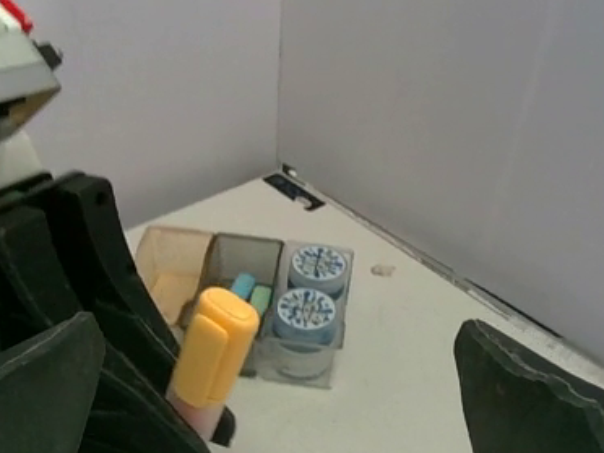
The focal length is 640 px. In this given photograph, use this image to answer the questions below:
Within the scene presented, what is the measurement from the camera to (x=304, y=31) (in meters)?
0.88

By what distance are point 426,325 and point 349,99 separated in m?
0.33

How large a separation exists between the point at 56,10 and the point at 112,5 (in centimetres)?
6.7

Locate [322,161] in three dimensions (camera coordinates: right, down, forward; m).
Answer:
(0.030, -0.096, 0.955)

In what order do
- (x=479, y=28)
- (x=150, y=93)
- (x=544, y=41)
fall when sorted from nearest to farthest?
(x=544, y=41) < (x=479, y=28) < (x=150, y=93)

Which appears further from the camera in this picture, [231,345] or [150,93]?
[150,93]

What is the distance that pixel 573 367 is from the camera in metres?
0.70

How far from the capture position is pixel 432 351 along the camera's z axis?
693mm

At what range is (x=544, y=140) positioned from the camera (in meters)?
0.68

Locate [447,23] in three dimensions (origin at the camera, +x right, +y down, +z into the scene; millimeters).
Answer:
(161, -224, 714)

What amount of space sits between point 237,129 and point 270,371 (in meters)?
0.43

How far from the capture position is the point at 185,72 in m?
0.84

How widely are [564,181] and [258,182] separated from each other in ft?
1.46

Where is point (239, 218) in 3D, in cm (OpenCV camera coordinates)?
(-8.6, -1.0, 88.0)

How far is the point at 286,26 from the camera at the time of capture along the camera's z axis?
907 millimetres

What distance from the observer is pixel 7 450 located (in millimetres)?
101

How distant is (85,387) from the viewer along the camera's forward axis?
139 mm

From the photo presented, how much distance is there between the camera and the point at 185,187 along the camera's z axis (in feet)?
3.07

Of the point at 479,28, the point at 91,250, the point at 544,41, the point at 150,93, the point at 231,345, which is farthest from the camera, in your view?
the point at 150,93

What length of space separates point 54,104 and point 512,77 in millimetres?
513

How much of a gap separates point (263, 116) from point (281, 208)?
158 millimetres

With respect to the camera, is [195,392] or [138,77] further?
[138,77]

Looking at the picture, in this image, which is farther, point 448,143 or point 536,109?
point 448,143
